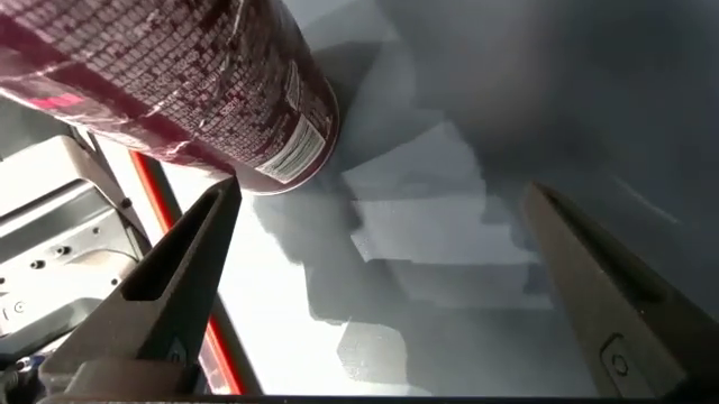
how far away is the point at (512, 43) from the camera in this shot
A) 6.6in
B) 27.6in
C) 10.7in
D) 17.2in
A)

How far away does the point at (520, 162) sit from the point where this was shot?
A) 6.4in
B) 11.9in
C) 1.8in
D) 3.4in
A)

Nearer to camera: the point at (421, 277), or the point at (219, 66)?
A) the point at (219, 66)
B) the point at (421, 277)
A)

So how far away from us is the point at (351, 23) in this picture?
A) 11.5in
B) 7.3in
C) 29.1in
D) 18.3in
B)

